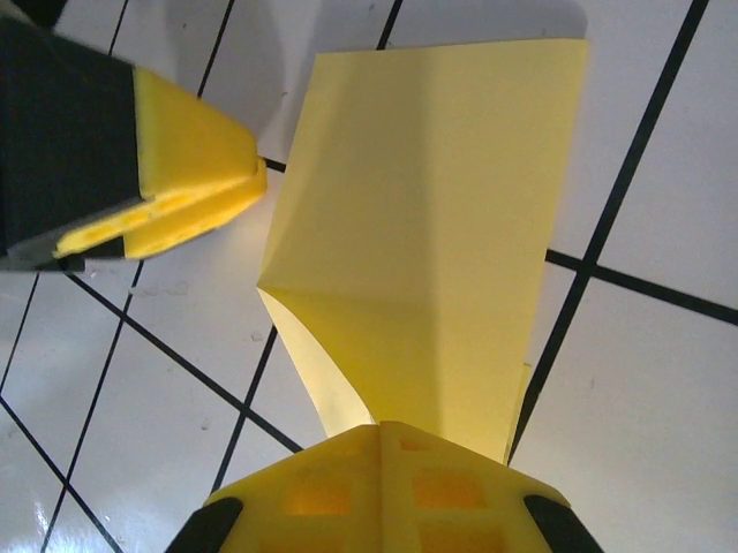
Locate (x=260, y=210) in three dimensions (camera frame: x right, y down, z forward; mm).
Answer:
(-47, -31, 199)

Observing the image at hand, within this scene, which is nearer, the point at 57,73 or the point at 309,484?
the point at 309,484

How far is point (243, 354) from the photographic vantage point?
0.194m

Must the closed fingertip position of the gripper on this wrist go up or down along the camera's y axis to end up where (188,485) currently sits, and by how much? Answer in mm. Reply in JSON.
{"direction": "down", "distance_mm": 57}

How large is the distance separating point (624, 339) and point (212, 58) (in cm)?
22.4

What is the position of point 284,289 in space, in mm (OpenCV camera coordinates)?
(-32, 3, 174)

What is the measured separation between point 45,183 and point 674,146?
0.543 feet

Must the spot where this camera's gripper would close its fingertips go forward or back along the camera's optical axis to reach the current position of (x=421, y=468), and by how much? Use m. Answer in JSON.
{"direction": "back", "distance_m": 0.021}

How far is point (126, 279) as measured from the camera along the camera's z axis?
24.3 centimetres

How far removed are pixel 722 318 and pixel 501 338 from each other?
0.056 m

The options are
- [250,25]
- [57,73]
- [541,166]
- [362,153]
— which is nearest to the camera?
[57,73]

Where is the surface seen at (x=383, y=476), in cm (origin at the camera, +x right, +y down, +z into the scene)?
(0.2, 3.0, 6.9)

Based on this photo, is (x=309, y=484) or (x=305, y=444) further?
(x=305, y=444)

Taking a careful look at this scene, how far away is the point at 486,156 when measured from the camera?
147 millimetres

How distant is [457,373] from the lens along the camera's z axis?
0.141 m

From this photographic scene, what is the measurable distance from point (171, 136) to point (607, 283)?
12.8cm

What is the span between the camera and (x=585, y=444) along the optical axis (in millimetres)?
126

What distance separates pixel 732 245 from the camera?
0.115 meters

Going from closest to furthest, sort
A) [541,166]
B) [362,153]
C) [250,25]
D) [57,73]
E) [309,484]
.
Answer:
[309,484]
[57,73]
[541,166]
[362,153]
[250,25]

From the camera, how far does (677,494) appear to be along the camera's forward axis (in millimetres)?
115

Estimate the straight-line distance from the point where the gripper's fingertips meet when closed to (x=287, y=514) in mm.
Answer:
34

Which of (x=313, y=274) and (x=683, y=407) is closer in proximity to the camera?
(x=683, y=407)

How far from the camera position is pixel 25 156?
11.1 centimetres

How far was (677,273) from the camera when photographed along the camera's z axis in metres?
0.120

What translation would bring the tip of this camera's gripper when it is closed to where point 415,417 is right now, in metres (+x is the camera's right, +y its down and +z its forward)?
(0.013, 0.008, 0.049)

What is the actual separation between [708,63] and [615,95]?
0.023 meters

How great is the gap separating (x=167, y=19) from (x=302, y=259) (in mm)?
181
